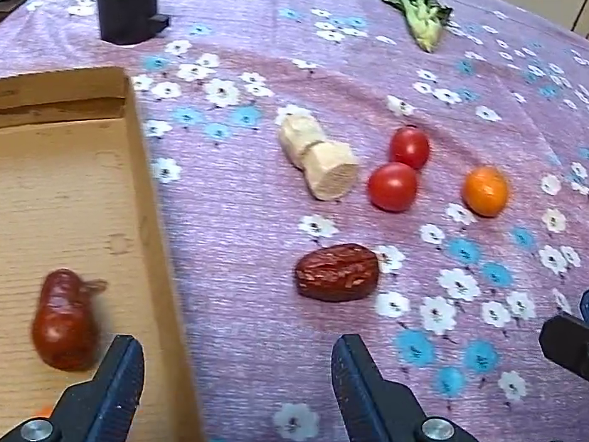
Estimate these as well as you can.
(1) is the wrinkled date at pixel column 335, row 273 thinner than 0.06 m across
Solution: yes
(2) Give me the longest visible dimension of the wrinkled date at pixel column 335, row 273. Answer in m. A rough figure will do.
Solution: 0.04
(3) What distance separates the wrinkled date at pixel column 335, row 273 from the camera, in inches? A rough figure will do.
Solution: 8
